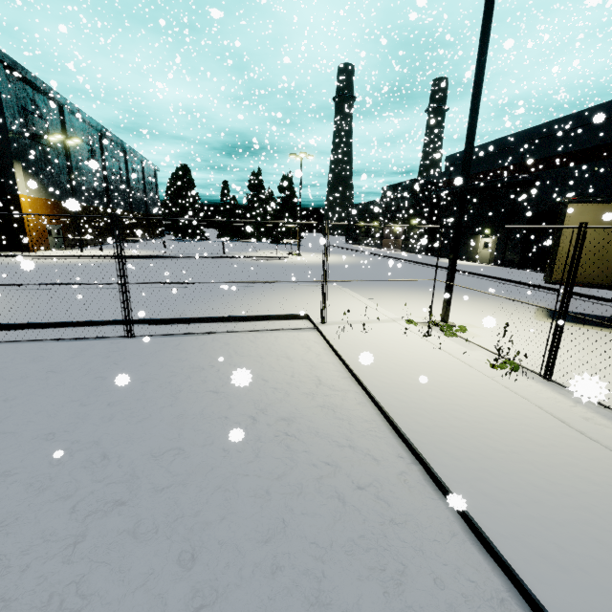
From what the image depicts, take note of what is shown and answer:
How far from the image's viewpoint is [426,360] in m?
6.68

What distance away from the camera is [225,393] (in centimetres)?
539

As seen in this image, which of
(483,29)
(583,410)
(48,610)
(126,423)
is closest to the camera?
(48,610)

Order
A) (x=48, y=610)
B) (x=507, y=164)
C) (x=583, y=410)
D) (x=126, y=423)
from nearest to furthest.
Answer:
1. (x=48, y=610)
2. (x=126, y=423)
3. (x=583, y=410)
4. (x=507, y=164)

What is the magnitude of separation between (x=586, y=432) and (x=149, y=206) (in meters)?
77.1

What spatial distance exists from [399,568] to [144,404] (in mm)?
4204

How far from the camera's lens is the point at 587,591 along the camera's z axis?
2.40m

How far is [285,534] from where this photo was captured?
2.93 meters

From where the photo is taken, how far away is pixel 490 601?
2449mm

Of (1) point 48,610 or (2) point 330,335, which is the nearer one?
(1) point 48,610

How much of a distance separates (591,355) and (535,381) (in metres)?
3.26

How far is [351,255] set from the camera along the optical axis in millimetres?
36375

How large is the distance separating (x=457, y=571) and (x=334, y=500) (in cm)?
122

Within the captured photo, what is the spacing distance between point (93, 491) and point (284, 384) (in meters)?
3.12

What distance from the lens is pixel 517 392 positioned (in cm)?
533

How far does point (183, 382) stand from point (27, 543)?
9.92ft

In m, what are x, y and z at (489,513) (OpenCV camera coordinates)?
(1.82, 2.06, 3.04)

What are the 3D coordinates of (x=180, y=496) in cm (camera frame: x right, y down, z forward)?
(-136, 206, 331)

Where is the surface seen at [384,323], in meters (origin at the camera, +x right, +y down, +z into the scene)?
(2.38, 0.53, 9.22)

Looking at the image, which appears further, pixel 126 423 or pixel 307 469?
pixel 126 423

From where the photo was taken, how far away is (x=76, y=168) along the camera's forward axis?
36875mm

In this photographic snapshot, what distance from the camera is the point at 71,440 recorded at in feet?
13.5

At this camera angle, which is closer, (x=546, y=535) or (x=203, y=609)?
(x=203, y=609)
